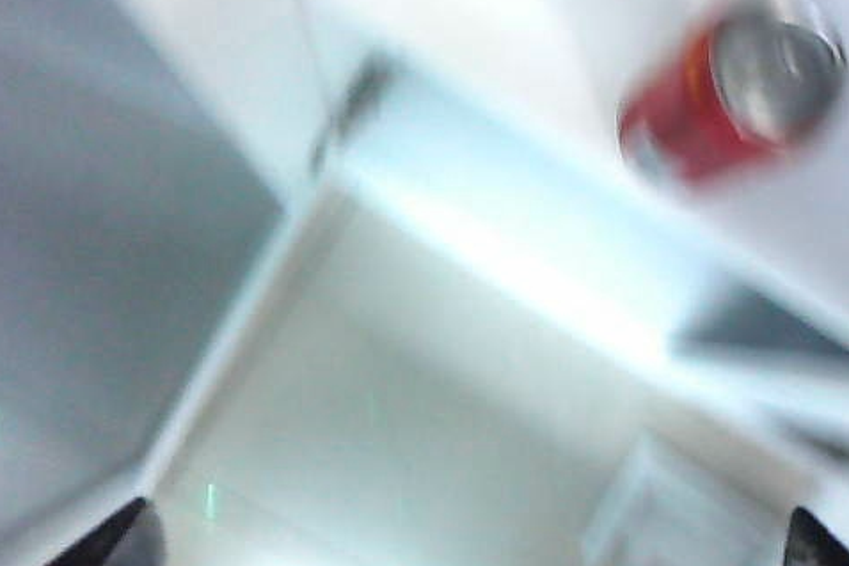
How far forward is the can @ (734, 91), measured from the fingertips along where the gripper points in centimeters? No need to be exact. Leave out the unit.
22
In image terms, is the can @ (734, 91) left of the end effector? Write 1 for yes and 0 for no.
0
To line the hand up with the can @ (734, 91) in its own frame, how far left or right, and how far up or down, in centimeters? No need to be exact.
8 right / 4 down
